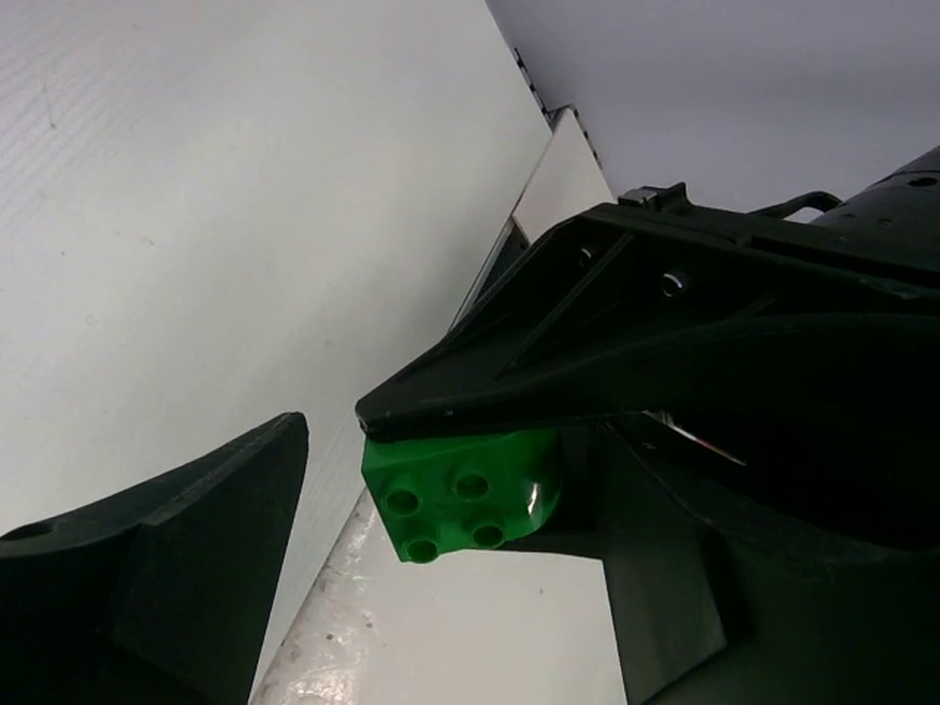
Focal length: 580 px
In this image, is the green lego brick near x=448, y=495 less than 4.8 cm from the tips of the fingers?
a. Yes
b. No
a
